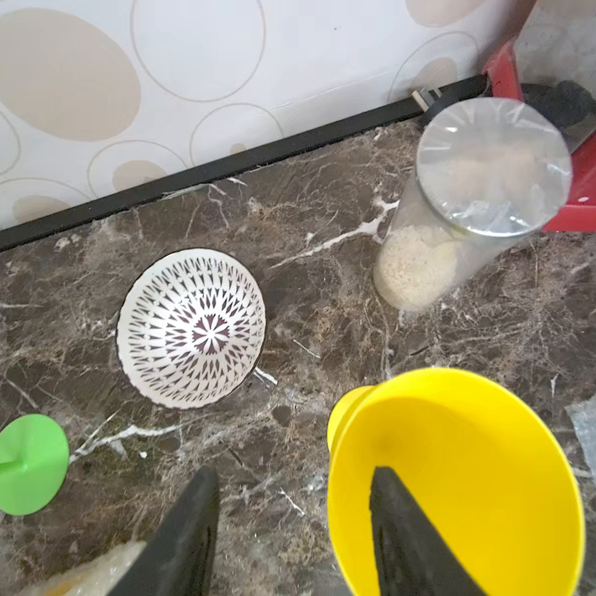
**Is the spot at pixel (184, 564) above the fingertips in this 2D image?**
No.

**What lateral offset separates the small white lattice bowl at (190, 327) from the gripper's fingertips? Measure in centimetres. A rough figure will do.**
Left by 9 cm.

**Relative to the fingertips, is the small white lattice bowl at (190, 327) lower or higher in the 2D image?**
Higher.

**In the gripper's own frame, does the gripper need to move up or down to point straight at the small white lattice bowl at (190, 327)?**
Down.

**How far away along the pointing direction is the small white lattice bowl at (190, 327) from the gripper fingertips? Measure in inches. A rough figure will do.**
7 in.

